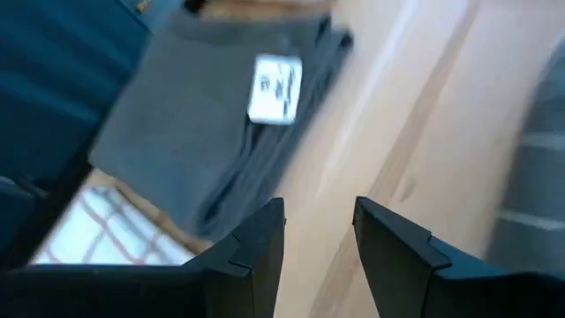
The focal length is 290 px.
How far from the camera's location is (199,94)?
26.9cm

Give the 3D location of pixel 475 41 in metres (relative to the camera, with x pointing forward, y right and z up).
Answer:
(0.194, 0.131, 0.082)

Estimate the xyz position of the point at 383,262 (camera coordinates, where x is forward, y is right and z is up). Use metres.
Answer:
(0.078, 0.027, -0.028)

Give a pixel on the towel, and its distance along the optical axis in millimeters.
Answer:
(538, 177), 148 millimeters

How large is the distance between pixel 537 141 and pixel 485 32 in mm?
87

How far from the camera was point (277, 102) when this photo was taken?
216 millimetres

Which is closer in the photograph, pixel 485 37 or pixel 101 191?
pixel 485 37

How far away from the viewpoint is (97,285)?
0.036 meters

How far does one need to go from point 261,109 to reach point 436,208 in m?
0.134

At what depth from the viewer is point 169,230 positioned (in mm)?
241

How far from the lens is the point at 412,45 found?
215 mm

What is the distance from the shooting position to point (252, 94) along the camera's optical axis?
0.718 feet

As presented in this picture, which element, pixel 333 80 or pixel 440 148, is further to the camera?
pixel 333 80

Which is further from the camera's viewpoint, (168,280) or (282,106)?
(282,106)

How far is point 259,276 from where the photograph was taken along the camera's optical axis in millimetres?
65

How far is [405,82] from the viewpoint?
20.5cm

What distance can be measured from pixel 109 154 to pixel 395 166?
10.42 inches

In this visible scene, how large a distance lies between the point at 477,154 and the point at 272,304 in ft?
0.491
